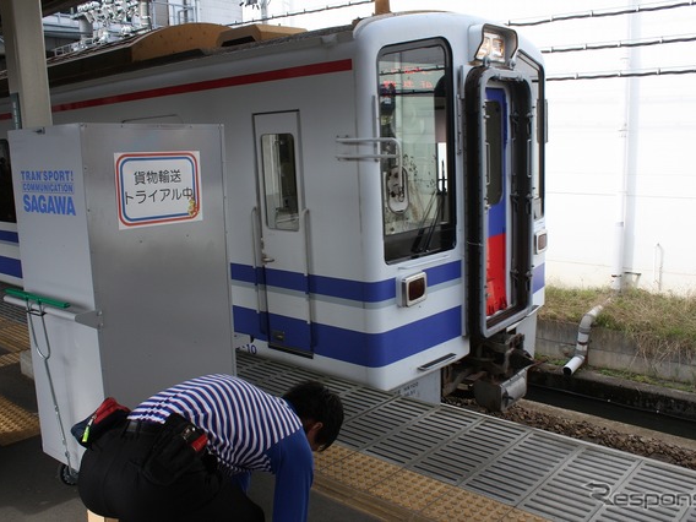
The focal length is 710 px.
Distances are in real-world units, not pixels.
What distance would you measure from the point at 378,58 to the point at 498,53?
4.01 feet

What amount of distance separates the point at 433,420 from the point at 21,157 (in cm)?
283

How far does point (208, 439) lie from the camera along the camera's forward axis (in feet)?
7.74

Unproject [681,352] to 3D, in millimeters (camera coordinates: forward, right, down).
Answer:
(7357, 3462, 947)

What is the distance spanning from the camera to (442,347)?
15.7 feet

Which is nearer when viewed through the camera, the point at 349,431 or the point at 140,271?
the point at 140,271

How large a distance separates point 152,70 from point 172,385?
113 inches

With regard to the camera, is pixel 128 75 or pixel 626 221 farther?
pixel 626 221

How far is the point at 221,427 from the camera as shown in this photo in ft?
7.81

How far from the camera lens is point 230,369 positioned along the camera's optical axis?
12.7 ft

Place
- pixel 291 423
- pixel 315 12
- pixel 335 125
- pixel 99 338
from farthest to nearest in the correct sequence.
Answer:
1. pixel 315 12
2. pixel 335 125
3. pixel 99 338
4. pixel 291 423

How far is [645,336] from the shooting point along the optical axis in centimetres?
759

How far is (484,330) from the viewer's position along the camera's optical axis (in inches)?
192

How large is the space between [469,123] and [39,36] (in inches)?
107

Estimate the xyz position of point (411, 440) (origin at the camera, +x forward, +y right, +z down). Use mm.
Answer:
(4226, 376, 1068)

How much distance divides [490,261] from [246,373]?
77.1 inches

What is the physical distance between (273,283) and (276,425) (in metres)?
2.66

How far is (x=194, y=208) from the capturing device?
3.54m

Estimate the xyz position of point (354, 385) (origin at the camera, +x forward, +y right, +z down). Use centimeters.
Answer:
(517, 5, 91)

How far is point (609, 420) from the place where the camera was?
6.93 meters

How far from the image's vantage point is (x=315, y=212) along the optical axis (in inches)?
180

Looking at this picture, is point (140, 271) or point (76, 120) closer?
point (140, 271)

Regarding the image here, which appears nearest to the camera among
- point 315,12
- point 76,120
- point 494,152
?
point 494,152
